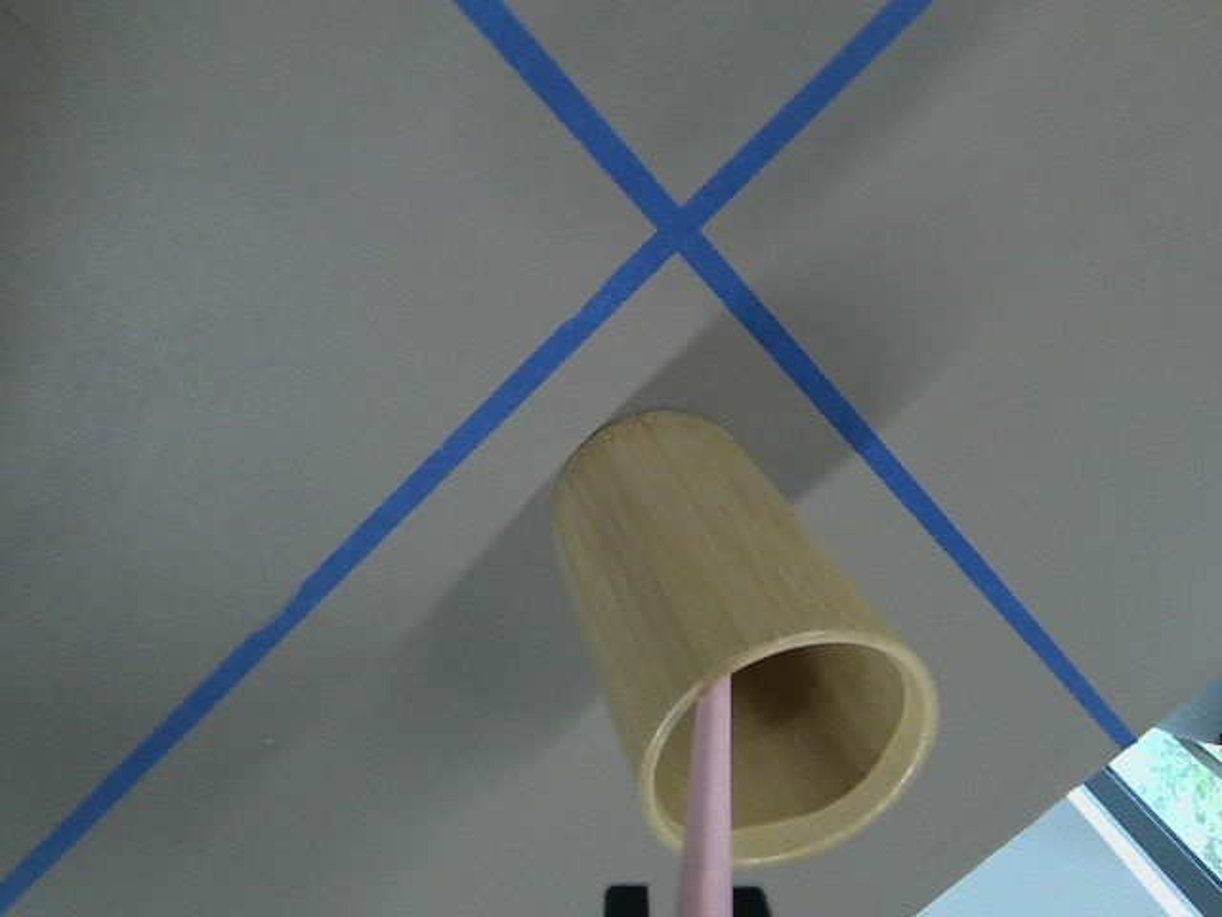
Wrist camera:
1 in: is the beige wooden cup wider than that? yes
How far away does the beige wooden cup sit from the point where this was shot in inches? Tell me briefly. 9.2 in.
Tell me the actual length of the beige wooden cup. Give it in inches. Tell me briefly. Maybe 5.7 in.
